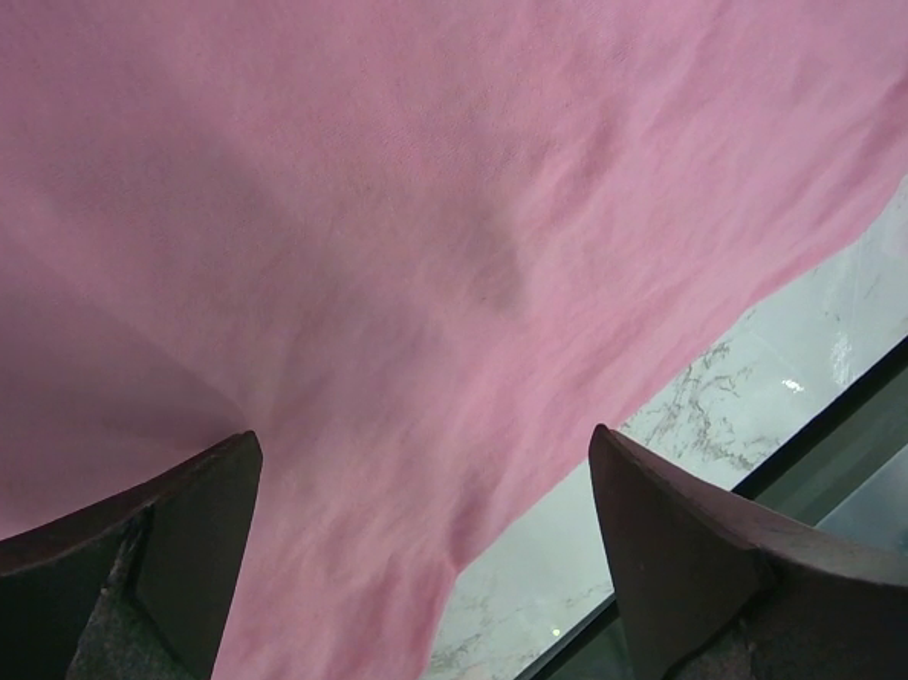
Q: Would the gripper still be short of the pink cloth at x=410, y=240 after advancing 2.5 cm in the direction it points? True or false?
A: true
